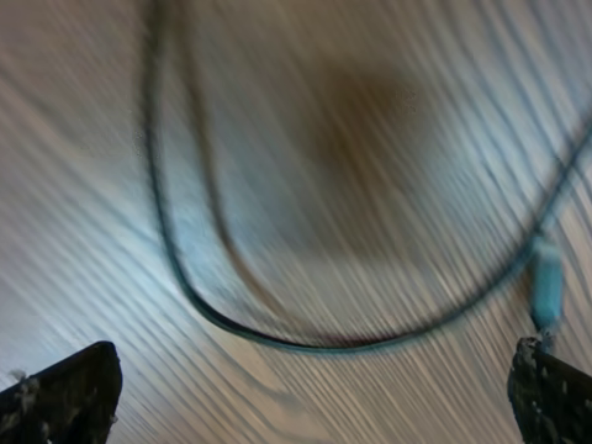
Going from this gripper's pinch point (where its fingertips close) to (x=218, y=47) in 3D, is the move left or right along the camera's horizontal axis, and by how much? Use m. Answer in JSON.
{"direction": "left", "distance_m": 0.031}

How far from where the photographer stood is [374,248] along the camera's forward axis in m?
0.164

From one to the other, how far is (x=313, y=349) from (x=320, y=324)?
0.014m

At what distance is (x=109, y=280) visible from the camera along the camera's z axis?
0.187 metres

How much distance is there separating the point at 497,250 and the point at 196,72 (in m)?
0.135

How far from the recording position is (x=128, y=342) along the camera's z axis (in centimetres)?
19.9

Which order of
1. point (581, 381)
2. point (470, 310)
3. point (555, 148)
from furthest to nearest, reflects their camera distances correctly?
point (470, 310) → point (555, 148) → point (581, 381)

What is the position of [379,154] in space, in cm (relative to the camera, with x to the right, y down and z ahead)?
(3.2, -2.5, 15.0)

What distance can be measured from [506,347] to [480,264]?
4.4 cm

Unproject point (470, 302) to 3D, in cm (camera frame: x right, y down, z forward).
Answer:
(7.5, 3.4, 16.7)

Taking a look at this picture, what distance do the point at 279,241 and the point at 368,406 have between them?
3.80 inches

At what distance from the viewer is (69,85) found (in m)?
0.156

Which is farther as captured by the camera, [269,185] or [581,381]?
[269,185]

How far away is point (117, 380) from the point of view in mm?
98

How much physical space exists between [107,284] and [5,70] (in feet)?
0.311

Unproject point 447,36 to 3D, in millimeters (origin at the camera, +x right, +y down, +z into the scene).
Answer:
(51, -63, 133)

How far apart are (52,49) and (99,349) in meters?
0.121

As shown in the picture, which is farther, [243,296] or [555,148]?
[243,296]

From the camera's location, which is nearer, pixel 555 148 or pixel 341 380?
pixel 555 148

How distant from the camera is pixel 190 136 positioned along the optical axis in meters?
0.157

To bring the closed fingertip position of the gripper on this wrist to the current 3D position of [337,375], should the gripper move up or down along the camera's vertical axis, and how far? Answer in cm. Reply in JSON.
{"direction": "down", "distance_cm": 3.9}

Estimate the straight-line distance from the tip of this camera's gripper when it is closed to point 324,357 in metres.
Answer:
0.097

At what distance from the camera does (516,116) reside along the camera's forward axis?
138 millimetres

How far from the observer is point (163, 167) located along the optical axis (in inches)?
6.43

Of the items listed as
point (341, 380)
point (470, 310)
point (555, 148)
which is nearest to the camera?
point (555, 148)

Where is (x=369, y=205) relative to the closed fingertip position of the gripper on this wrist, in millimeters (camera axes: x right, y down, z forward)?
(25, -41, 62)

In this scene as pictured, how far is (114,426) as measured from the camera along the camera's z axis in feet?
0.728
